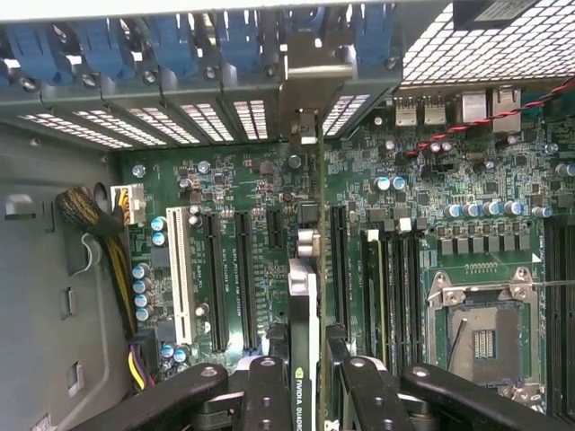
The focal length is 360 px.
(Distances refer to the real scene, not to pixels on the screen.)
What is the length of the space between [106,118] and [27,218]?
0.055 metres

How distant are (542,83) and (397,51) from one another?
0.135 metres

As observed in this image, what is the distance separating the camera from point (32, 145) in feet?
0.505

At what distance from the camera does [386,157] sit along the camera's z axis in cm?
23.1

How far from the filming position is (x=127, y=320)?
0.740 ft

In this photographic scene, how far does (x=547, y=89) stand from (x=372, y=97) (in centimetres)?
14.2

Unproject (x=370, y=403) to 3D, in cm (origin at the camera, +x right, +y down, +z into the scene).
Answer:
(2.1, 4.5, 8.6)

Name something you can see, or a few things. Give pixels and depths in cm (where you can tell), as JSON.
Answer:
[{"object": "board", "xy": [234, 179], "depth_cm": 22.9}, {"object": "gpu", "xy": [305, 288]}]

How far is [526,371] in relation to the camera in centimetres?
23.9

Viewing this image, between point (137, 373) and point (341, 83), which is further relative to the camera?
point (137, 373)

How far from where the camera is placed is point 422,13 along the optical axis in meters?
0.115

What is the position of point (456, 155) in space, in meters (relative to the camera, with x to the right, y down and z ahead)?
(0.112, -0.042, 0.232)

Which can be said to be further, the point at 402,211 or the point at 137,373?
the point at 402,211

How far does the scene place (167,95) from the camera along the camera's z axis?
0.399ft

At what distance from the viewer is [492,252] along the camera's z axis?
23.5cm

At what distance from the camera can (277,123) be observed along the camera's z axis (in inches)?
7.05

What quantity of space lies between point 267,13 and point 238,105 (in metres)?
0.037

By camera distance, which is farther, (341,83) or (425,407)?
(341,83)
